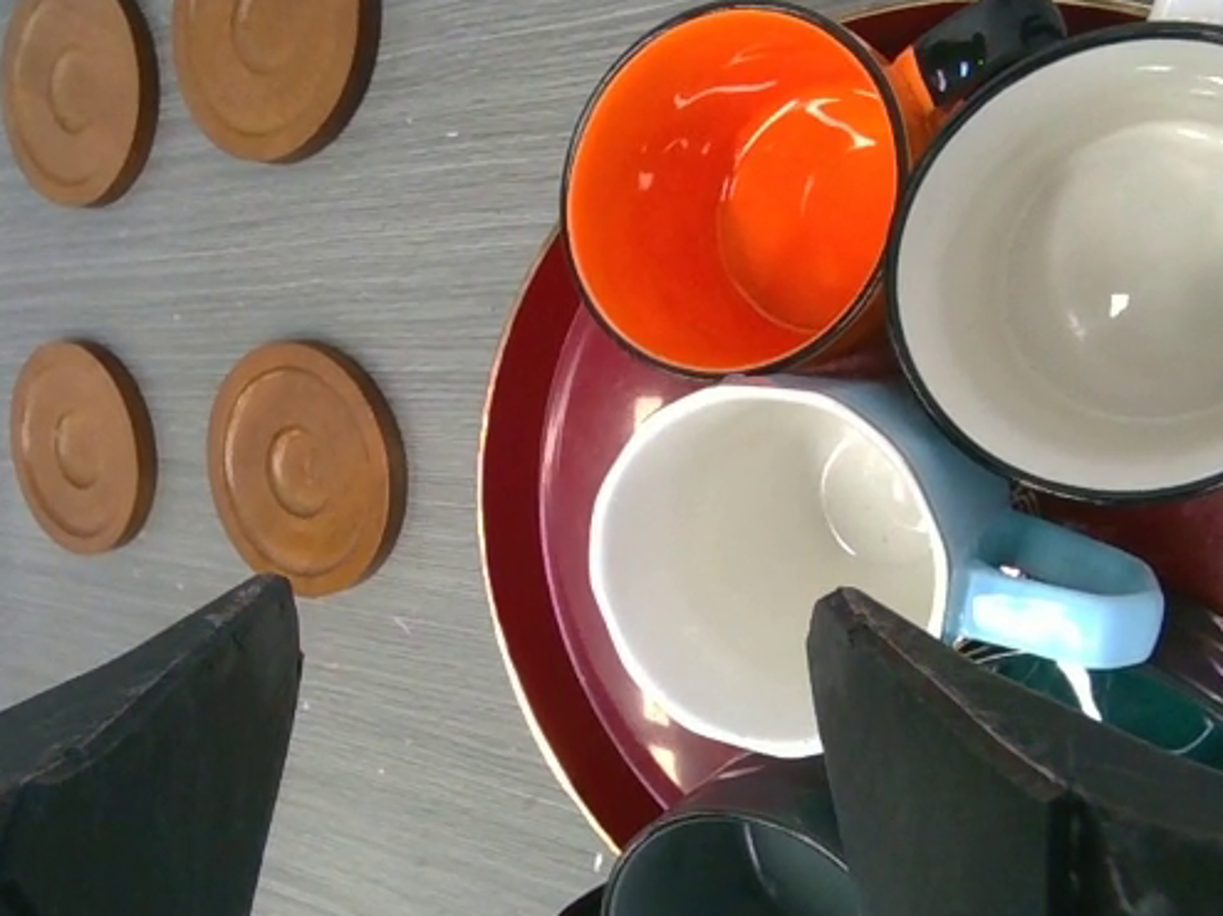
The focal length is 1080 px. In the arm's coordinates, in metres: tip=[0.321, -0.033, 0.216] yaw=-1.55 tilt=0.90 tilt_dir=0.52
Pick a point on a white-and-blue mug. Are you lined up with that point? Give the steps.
White-and-blue mug: pixel (786, 488)
Where the gripper would land if lowered straight down: (914, 470)
Gap right in the picture ~ -0.025 m
Gap up in the picture ~ -0.002 m
Picture right, in the arm's axes = (cos(yaw), sin(yaw)) = (cos(-1.55), sin(-1.55)) = (0.021, -1.000)
Picture up, in the arm's axes = (-sin(yaw), cos(yaw)) = (1.000, 0.021)
Move = gap right * picture right + gap up * picture up = -0.025 * (0.021, -1.000) + (-0.002) * (1.000, 0.021) = (-0.003, 0.025) m
Target = tip + move = (0.321, -0.033) + (-0.003, 0.025) = (0.318, -0.008) m
Length of the move = sqrt((-0.003)**2 + 0.025**2) = 0.025 m
Lined up (within 0.02 m)? 0.025 >= 0.02, so no
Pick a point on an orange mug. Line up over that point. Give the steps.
Orange mug: pixel (751, 139)
Where the gripper would land if lowered straight down: (914, 470)
Gap right in the picture ~ -0.047 m
Gap up in the picture ~ 0.099 m
Picture right, in the arm's axes = (cos(yaw), sin(yaw)) = (cos(-1.55), sin(-1.55)) = (0.021, -1.000)
Picture up, in the arm's axes = (-sin(yaw), cos(yaw)) = (1.000, 0.021)
Move = gap right * picture right + gap up * picture up = -0.047 * (0.021, -1.000) + 0.099 * (1.000, 0.021) = (0.098, 0.049) m
Target = tip + move = (0.321, -0.033) + (0.098, 0.049) = (0.419, 0.016) m
Length of the move = sqrt(0.098**2 + 0.049**2) = 0.110 m
Lined up before the move (within 0.02 m)? 0.110 >= 0.02, so no
